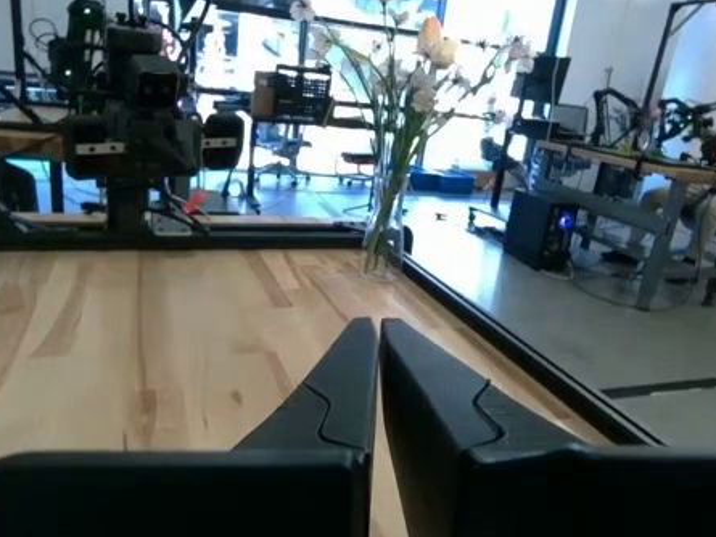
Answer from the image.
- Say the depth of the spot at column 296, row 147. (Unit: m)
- About 4.743 metres from the camera.
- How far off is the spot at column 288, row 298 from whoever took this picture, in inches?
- Estimated at 24.3 inches.
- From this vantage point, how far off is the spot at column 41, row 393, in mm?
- Maybe 387 millimetres.
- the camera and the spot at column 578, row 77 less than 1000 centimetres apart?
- yes
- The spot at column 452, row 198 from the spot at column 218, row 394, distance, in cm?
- ~510.2 centimetres
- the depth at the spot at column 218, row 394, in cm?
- About 41.7 centimetres from the camera.
